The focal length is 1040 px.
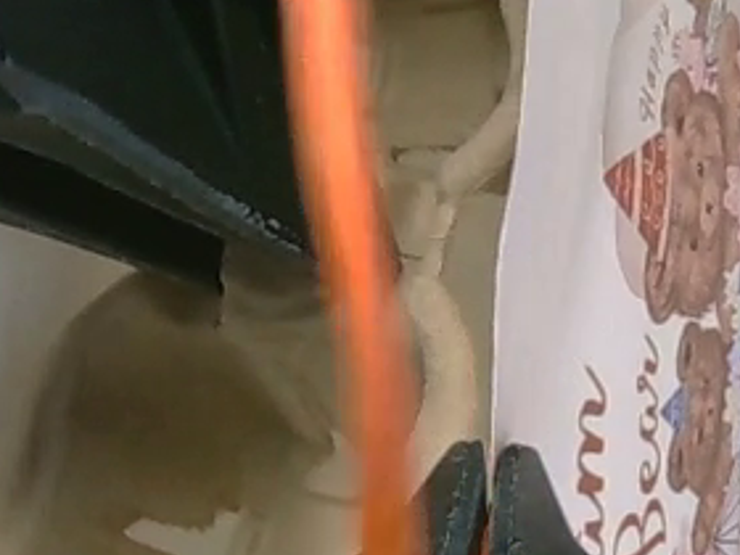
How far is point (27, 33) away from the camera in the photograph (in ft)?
0.436

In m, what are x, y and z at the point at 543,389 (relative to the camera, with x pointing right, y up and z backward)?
(0.026, -0.017, -0.155)

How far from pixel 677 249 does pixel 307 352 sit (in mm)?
78

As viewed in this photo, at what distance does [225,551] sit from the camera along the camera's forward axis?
8.33 inches

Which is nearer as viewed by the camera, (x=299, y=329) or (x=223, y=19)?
(x=223, y=19)

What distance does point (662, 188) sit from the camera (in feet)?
0.660

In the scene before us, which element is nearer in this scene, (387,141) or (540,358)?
(540,358)

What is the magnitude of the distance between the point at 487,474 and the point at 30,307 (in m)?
0.114

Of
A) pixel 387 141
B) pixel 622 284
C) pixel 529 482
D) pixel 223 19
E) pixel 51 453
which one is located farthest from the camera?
pixel 387 141

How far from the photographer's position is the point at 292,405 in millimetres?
207

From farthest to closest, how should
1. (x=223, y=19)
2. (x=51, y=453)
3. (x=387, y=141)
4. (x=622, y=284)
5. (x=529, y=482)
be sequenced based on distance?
1. (x=387, y=141)
2. (x=51, y=453)
3. (x=622, y=284)
4. (x=223, y=19)
5. (x=529, y=482)

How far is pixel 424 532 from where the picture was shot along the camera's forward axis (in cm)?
10.7

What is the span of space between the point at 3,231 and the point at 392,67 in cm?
9.0

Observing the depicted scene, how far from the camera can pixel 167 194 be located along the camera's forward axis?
152 millimetres

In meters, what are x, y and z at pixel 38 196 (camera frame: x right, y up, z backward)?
(-0.052, 0.013, -0.177)

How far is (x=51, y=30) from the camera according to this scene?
136 millimetres

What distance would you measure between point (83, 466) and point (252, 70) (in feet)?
0.297

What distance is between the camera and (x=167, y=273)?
0.198 metres

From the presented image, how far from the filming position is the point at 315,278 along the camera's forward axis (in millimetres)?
192

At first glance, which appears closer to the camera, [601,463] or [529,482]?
[529,482]

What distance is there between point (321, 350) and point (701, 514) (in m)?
0.093

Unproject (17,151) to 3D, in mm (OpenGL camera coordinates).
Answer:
(-54, 19, -174)
